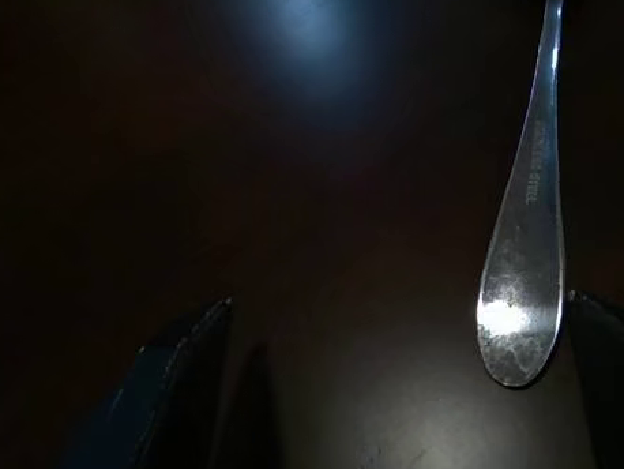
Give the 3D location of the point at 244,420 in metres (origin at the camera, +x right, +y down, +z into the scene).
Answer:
(-0.014, 0.039, 0.117)

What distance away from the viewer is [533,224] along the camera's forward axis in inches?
4.54

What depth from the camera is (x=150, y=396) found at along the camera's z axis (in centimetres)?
7.5

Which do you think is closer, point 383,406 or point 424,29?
point 383,406

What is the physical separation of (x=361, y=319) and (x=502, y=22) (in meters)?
0.092

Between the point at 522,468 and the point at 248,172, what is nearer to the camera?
the point at 522,468

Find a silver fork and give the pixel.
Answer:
[529,210]

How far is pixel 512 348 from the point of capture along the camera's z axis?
10.7 centimetres

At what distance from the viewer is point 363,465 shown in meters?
0.107

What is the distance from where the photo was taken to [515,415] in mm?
102

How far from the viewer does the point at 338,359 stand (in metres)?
0.118

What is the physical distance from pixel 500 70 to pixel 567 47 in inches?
0.70

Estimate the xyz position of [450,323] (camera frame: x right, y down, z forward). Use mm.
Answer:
(29, 19, 114)

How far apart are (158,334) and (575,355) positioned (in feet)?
0.227

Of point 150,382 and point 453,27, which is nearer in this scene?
point 150,382

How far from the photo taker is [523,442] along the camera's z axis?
10.0 centimetres

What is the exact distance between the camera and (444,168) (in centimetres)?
13.1
